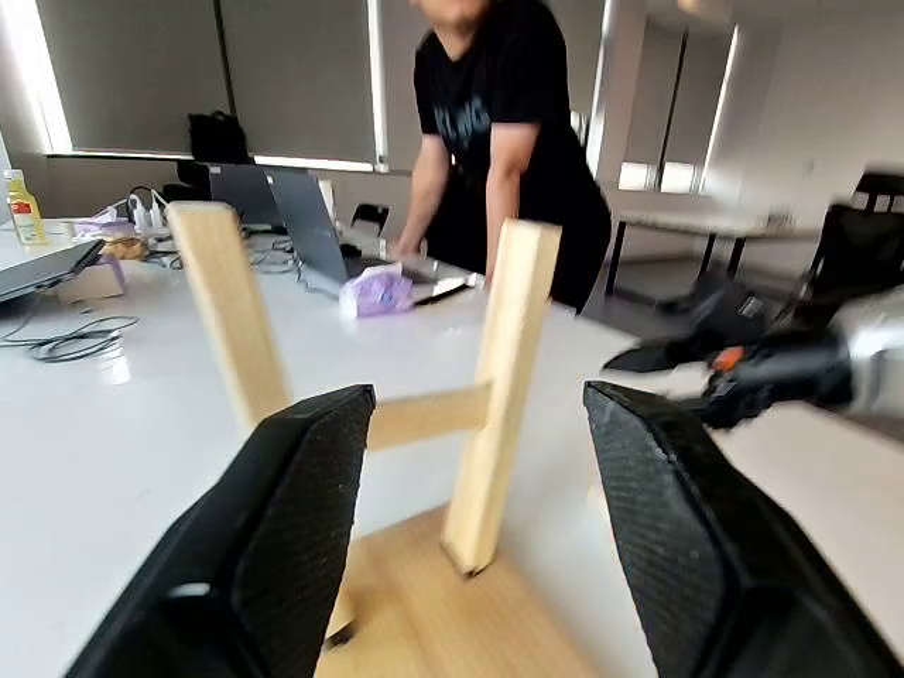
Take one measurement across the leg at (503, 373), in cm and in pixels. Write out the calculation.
Physical size ≈ 22.1 cm
Edges: (464, 573), (534, 224)
Size in the image = √((534 - 464)² + (573 - 224)²) = 356 px
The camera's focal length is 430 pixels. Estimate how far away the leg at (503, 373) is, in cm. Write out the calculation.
Depth = focal length × physical size / size in the image = 430 × 22.1 / 356 = 26.7 cm
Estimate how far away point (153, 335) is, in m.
0.656
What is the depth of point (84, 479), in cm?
35.9
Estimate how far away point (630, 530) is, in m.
0.076
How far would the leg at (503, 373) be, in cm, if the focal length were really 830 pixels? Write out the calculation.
Depth = focal length × physical size / size in the image = 830 × 22.1 / 356 = 51.5 cm
